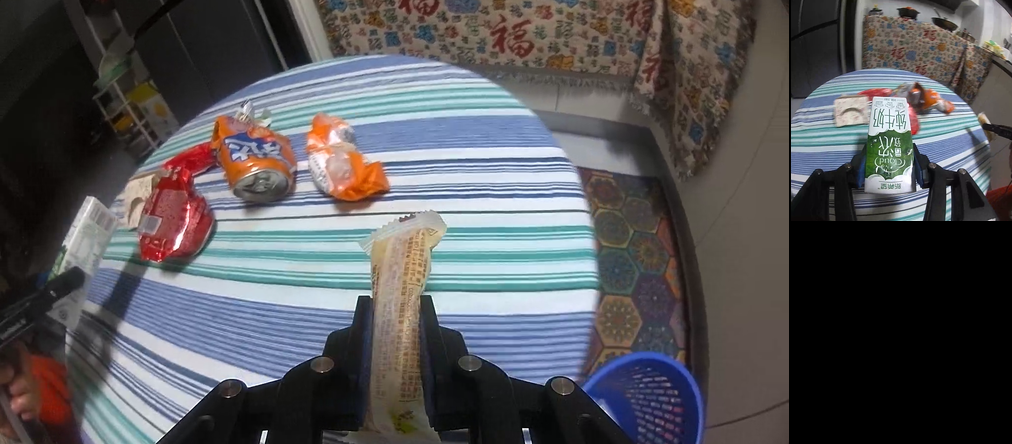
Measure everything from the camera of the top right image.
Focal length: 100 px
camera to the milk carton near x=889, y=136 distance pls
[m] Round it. approximately 0.10 m
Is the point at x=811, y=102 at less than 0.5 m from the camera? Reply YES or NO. YES
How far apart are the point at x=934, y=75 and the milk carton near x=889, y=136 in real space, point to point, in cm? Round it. approximately 103 cm
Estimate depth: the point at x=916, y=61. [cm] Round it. approximately 88 cm
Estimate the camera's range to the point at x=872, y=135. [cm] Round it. approximately 10 cm
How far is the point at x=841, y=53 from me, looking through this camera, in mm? approximately 700 mm
